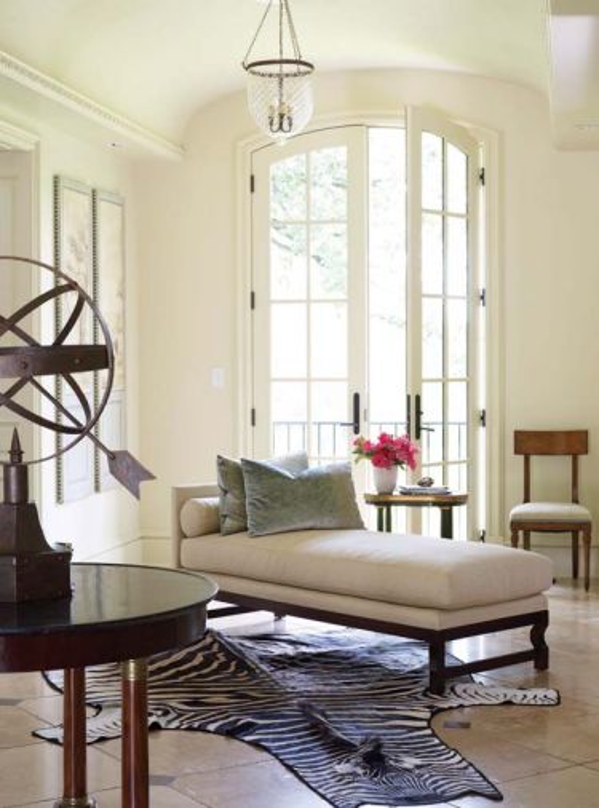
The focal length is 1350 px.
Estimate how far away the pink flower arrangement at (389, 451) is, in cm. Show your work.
Endpoints: (352, 449), (418, 452)
Physical span ≈ 32.9 cm
Apparent span = √((418 - 352)² + (452 - 449)²) = 66 px
Depth = focal length · physical span / apparent span = 1350 · 32.9 / 66 = 673.0 cm
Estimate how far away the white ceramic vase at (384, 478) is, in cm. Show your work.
Endpoints: (385, 467), (385, 494)
Physical span ≈ 13.4 cm
Apparent span = 494 - 467 = 27 px
Depth = focal length · physical span / apparent span = 1350 · 13.4 / 27 = 670.0 cm
